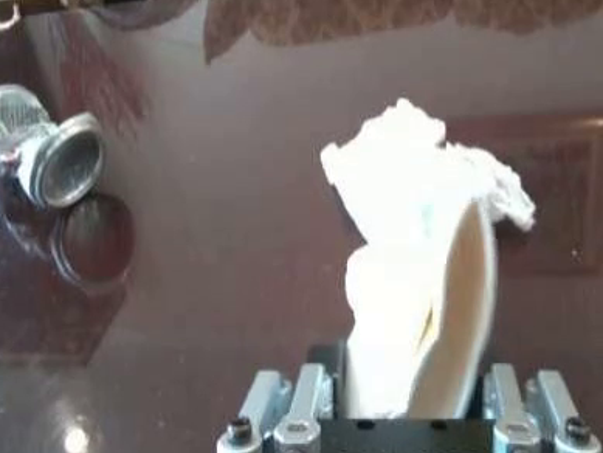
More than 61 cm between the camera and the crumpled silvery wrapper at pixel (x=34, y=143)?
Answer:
Nope
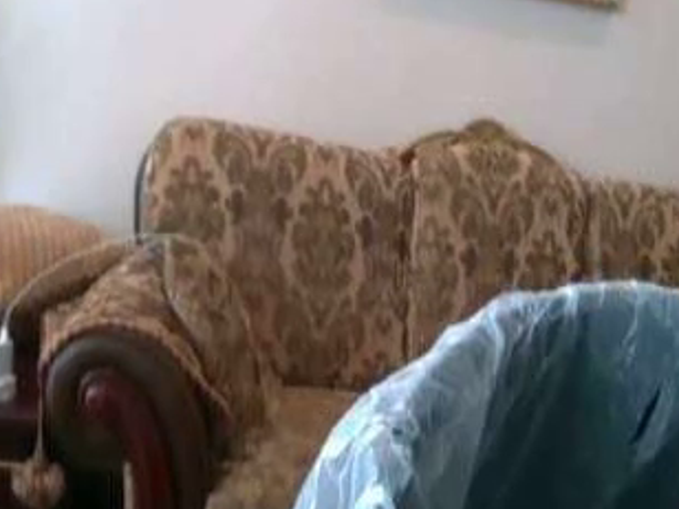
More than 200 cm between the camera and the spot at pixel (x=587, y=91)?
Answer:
Yep
